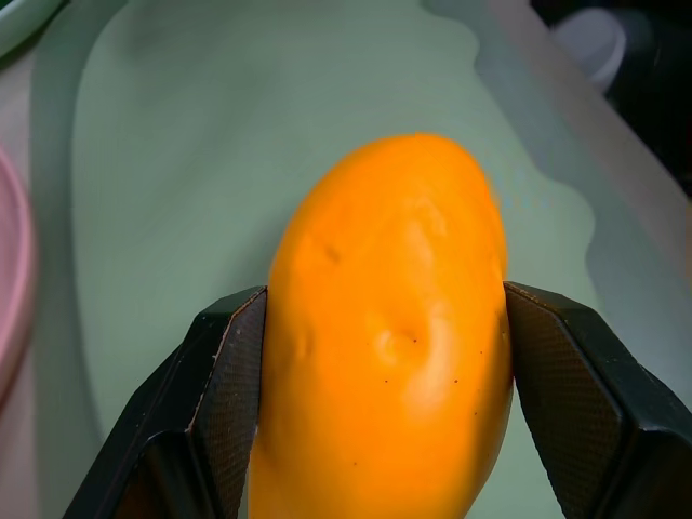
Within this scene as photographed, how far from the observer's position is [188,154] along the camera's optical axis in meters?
0.168

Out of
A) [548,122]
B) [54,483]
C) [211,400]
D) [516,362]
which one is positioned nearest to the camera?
[211,400]

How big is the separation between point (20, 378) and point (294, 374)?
0.370ft

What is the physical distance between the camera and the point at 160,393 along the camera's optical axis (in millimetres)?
63

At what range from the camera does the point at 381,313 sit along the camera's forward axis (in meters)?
0.076

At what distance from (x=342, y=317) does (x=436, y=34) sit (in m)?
0.164

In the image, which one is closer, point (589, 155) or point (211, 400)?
point (211, 400)

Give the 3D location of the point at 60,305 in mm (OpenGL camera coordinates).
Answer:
(-99, -15, -144)

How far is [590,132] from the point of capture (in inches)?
6.50

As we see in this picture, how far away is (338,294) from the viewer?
3.10 inches

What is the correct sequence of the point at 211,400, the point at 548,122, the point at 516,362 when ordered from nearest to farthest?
the point at 211,400
the point at 516,362
the point at 548,122

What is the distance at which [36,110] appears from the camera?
184mm

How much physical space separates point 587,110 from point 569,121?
1.1 centimetres

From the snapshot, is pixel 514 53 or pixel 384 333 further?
pixel 514 53

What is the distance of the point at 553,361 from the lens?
0.073 m

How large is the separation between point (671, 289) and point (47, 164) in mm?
236

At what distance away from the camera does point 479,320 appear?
80 millimetres

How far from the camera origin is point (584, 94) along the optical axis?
0.174 m

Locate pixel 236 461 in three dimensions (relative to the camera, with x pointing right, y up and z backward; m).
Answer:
(-0.018, -0.033, -0.070)

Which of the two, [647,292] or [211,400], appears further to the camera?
[647,292]

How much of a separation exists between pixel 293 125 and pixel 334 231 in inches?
3.91

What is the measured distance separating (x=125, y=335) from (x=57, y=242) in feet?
0.161

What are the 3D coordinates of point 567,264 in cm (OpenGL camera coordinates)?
(7.3, -0.1, -14.1)
